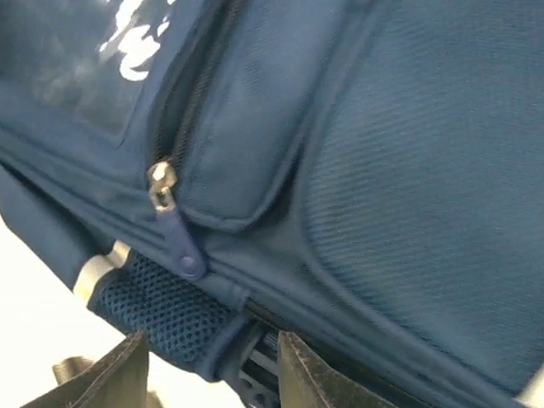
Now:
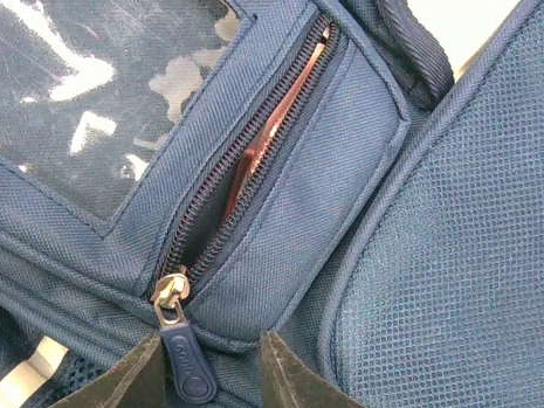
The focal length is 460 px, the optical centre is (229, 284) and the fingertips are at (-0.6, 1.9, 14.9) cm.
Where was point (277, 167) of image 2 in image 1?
[228, 57]
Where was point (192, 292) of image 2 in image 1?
[179, 178]
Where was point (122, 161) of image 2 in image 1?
[121, 87]
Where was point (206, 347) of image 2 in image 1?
[198, 227]
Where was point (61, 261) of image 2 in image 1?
[92, 171]
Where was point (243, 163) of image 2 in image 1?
[204, 60]
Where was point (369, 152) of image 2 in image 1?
[324, 18]
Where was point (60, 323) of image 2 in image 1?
[112, 222]
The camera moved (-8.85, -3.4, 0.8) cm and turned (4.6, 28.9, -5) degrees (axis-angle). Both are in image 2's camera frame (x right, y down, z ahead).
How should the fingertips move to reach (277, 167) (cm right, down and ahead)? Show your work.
Same point in image 1: (228, 57)
Lens distortion: small
With the camera's turn undone = (228, 57) rotated by (-4.6, -28.9, 5) degrees = (1, 66)
Disparity in x = 1 - 277 = -276 px
Pixels from centre = 1 - 229 = -228 px
Depth = (focal length · move right - pixels from centre · move ahead) / disparity = (460 · (-8.85) - (-228) · 0.8) / (-276) = (-4071 - (-182.4)) / (-276) = -3888.6 / (-276) = 14.1 cm
Right of the camera = (x - centre x) · depth / focal length = (277 - 229) · 14.1 / 460 = 1.5 cm
Down from the camera = (y - centre y) · depth / focal length = (167 - 284) · 14.1 / 460 = -3.6 cm
Offset = (right, down, depth) - fingertips = (1.5, -3.6, 14.1) - (-0.6, 1.9, 14.9) = (2.1, -5.5, -0.8) cm
Between the fingers? no
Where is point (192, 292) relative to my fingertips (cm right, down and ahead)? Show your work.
Same point in image 1: (179, 178)
Lens distortion: small
With the camera's turn undone = (179, 178) rotated by (-4.6, -28.9, 5) degrees = (-80, 183)
Disparity in x = -80 - 192 = -272 px
Pixels from centre = -80 - 229 = -309 px
Depth = (focal length · move right - pixels from centre · move ahead) / disparity = (460 · (-8.85) - (-309) · 0.8) / (-272) = (-4071 - (-247.2)) / (-272) = -3823.8 / (-272) = 14.1 cm
Right of the camera = (x - centre x) · depth / focal length = (192 - 229) · 14.1 / 460 = -1.1 cm
Down from the camera = (y - centre y) · depth / focal length = (292 - 284) · 14.1 / 460 = 0.2 cm
Offset = (right, down, depth) - fingertips = (-1.1, 0.2, 14.1) - (-0.6, 1.9, 14.9) = (-0.5, -1.7, -0.8) cm
Between the fingers? maybe
